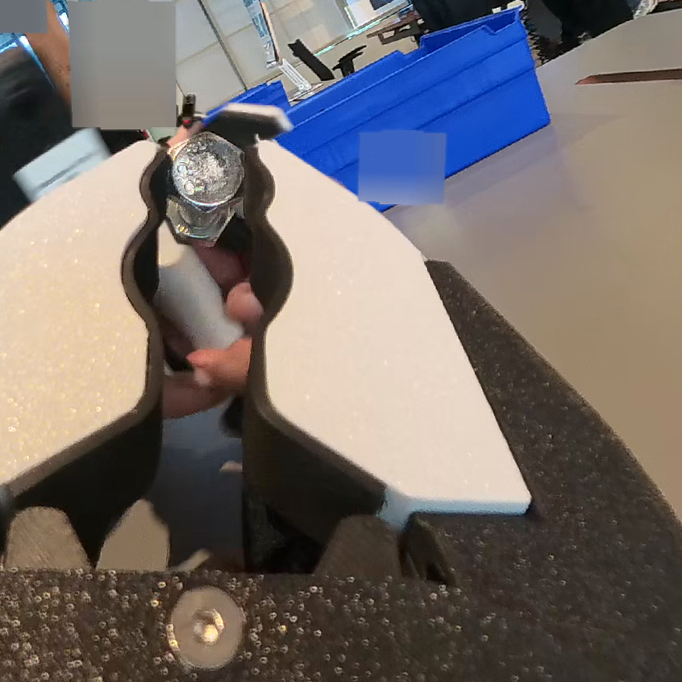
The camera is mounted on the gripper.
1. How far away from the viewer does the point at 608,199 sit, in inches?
15.4 inches
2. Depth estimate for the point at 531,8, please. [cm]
369.8 centimetres
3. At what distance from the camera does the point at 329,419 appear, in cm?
7.7 centimetres
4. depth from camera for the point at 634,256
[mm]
329 millimetres
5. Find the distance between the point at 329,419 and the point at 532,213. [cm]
37.4 centimetres
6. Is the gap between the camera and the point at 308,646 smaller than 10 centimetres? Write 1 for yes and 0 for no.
1
